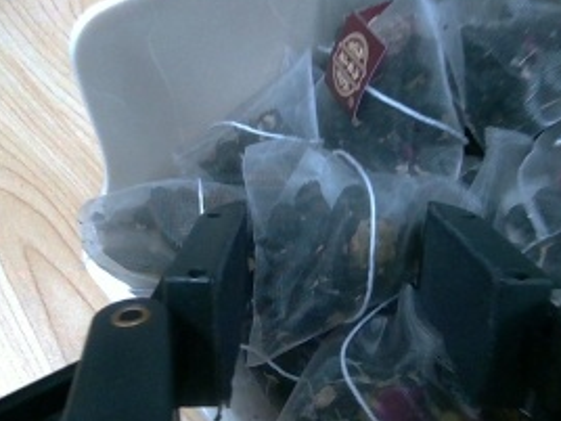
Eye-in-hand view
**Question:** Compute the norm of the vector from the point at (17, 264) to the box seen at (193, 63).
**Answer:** 11.9 cm

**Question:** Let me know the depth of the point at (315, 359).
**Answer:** 9.6 cm

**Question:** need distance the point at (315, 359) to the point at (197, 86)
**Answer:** 7.5 cm

